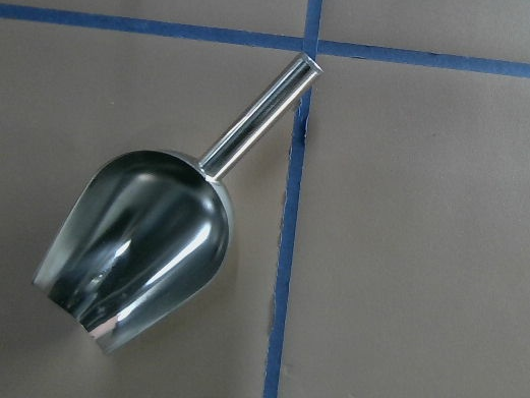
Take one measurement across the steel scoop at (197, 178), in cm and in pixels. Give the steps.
True span ≈ 23.2 cm
Endpoints: (70, 313), (311, 60)
Apparent span = sqrt((311 - 70)^2 + (313 - 60)^2) = 349 px
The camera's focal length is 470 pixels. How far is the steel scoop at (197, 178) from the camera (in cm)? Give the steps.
Depth = focal length * true span / apparent span = 470 * 23.2 / 349 = 31.2 cm
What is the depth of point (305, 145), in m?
0.337
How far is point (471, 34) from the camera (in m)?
0.342
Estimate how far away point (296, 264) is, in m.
0.336
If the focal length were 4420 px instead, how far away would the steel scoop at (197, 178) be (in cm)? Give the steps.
Depth = focal length * true span / apparent span = 4420 * 23.2 / 349 = 293.8 cm
